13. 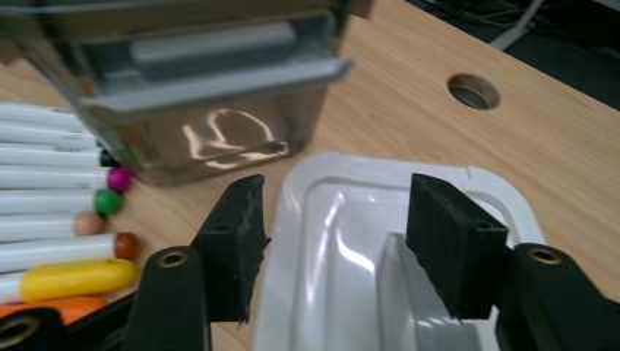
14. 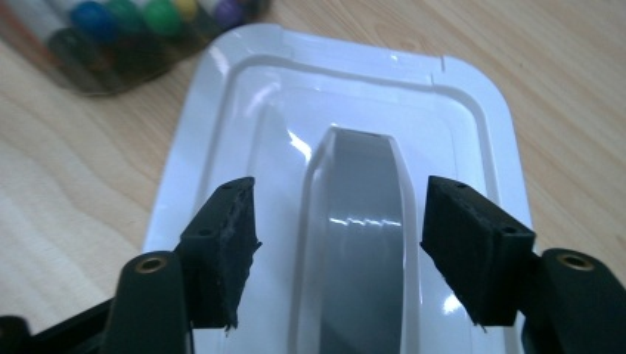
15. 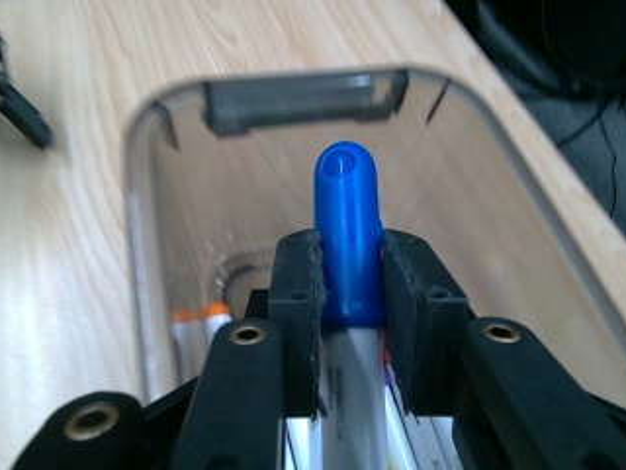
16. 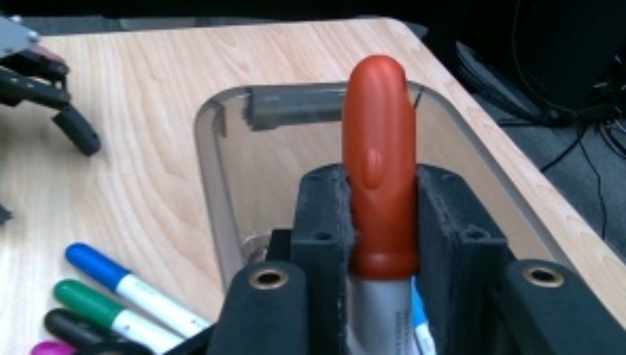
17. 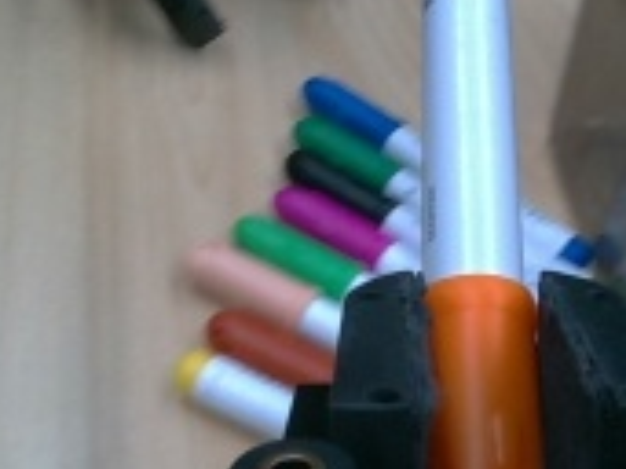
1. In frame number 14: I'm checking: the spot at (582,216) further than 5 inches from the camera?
yep
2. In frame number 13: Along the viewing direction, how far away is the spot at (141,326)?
About 2.0 inches from the camera.
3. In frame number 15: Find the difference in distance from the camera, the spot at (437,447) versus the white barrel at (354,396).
About 5.7 inches further away.
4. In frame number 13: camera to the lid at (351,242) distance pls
I'd estimate 7.6 inches.
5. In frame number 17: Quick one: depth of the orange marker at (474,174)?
5.1 inches from the camera.
